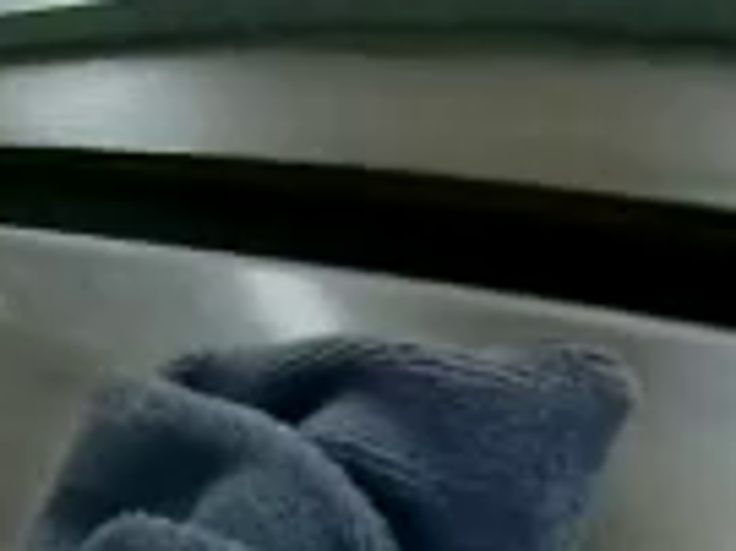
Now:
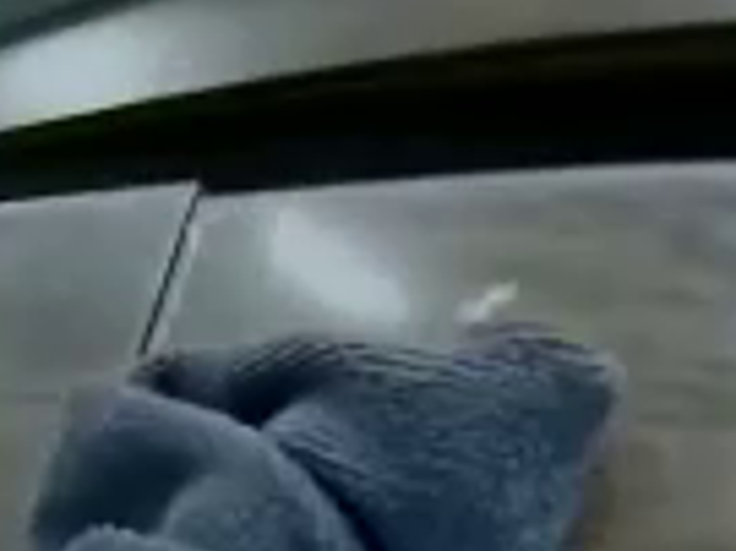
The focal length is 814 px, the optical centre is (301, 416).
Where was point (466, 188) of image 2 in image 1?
[18, 241]
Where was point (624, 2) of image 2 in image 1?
[144, 135]
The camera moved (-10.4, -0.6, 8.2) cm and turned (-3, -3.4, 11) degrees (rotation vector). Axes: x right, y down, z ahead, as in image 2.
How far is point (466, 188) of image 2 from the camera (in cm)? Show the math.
Same point in image 1: (18, 241)
Lens distortion: too large to triangulate
Depth ≈ 13.9 cm
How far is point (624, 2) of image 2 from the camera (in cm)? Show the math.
Same point in image 1: (144, 135)
Lens distortion: too large to triangulate
Depth ≈ 13.3 cm
